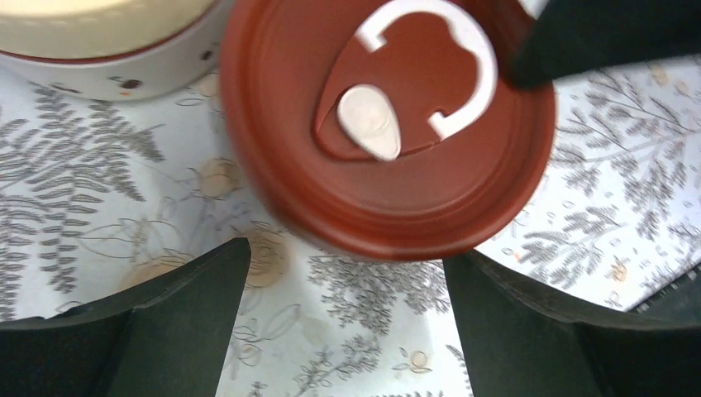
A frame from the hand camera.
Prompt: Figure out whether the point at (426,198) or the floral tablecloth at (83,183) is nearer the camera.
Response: the point at (426,198)

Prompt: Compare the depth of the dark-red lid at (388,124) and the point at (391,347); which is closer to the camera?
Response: the dark-red lid at (388,124)

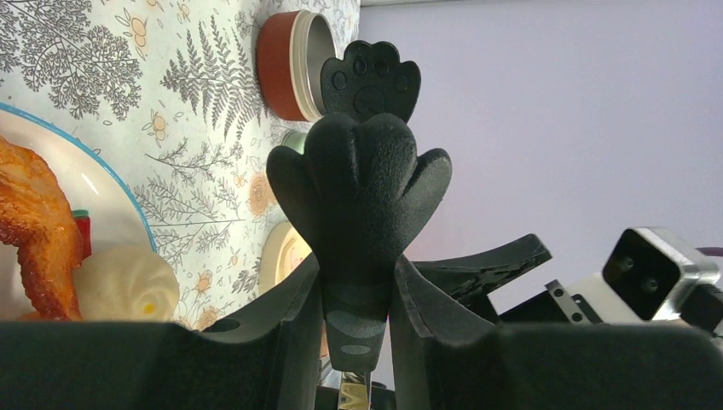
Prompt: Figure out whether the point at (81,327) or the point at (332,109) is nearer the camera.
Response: the point at (81,327)

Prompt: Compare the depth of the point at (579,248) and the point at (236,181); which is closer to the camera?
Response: the point at (236,181)

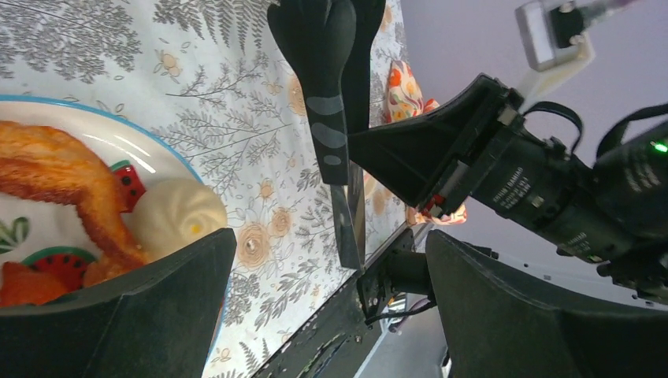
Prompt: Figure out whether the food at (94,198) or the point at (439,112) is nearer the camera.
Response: the food at (94,198)

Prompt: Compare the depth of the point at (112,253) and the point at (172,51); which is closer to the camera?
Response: the point at (112,253)

